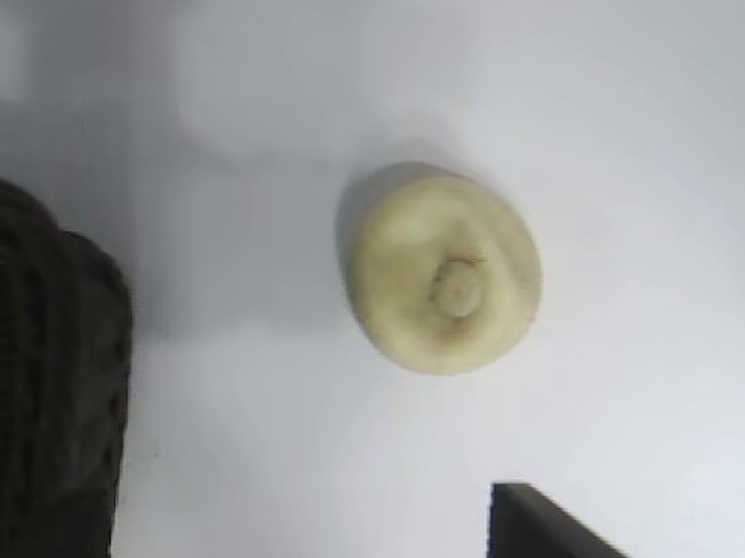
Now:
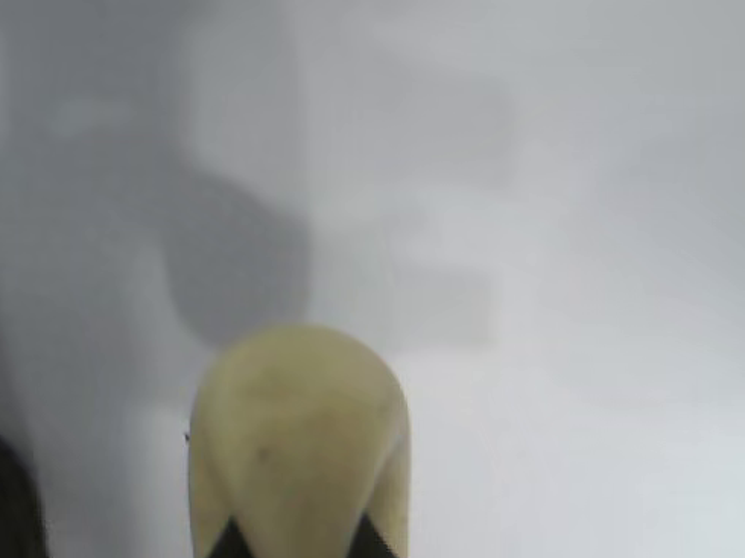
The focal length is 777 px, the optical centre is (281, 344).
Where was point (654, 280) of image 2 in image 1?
[698, 180]
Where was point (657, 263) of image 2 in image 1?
[703, 166]
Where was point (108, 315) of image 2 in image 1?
[215, 164]
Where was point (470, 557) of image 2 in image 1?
[505, 408]
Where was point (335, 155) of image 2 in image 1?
[440, 42]
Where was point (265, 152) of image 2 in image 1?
[378, 33]
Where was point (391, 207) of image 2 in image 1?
[482, 93]
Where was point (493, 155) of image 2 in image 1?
[577, 57]
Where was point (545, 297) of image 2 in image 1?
[603, 185]
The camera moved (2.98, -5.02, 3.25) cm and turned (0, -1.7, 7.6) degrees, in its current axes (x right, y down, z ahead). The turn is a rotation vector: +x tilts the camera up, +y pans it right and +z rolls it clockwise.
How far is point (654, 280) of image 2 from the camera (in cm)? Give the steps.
Match in image 1: (698, 180)
Lens distortion: small
With the camera's turn undone = (698, 180) rotated by (0, 1.7, -7.6) degrees = (702, 121)
Shift in y = 121 - 280 = -159 px
Pixels from centre = 121 - 344 = -223 px
Depth = (focal length * move down - pixels from centre * move ahead) / shift = (777 * (-5.02) - (-223) * 3.25) / (-159) = (-3900.54 - (-724.75)) / (-159) = -3175.79 / (-159) = 20.0 cm
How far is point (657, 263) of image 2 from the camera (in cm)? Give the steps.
Match in image 1: (703, 166)
Lens distortion: small
With the camera's turn undone = (703, 166) rotated by (0, 1.7, -7.6) degrees = (705, 106)
Shift in y = 106 - 263 = -157 px
Pixels from centre = 106 - 344 = -238 px
Depth = (focal length * move down - pixels from centre * move ahead) / shift = (777 * (-5.02) - (-238) * 3.25) / (-157) = (-3900.54 - (-773.5)) / (-157) = -3127.04 / (-157) = 19.9 cm
